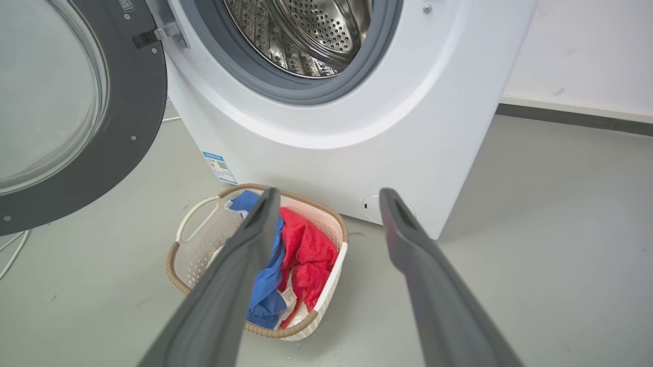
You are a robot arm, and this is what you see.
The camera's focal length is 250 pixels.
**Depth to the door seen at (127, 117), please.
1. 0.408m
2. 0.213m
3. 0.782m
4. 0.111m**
1

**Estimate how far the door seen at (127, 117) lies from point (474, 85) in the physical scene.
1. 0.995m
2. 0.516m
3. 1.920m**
2

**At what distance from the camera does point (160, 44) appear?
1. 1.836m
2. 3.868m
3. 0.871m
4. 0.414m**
4

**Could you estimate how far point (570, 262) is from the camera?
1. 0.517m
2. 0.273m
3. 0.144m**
1

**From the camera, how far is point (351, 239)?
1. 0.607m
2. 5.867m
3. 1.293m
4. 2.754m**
1

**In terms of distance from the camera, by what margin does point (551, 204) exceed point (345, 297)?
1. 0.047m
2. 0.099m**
2

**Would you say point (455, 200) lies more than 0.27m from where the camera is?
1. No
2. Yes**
2

